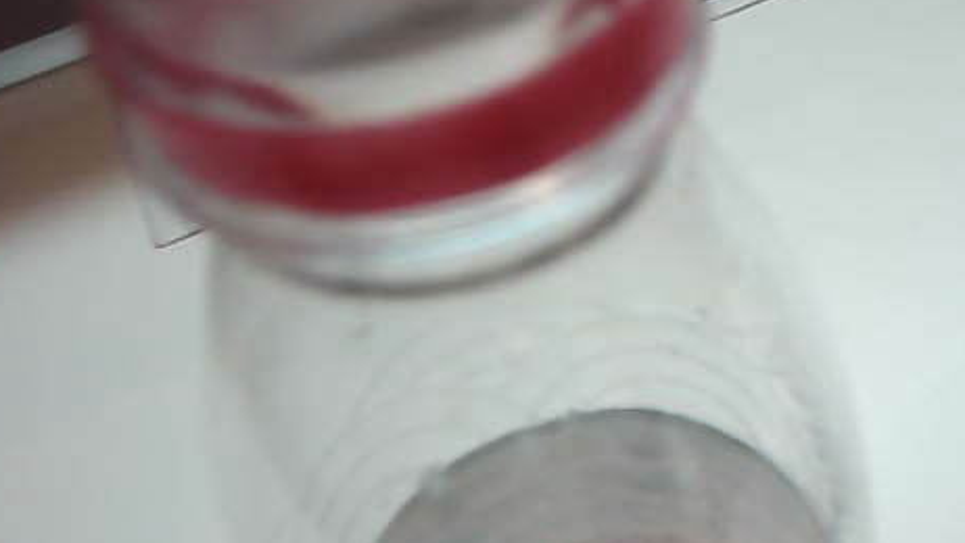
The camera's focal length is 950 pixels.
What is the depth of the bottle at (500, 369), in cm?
30.5
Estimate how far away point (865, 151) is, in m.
0.350
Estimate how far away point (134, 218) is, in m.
0.372
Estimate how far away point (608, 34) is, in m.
0.410
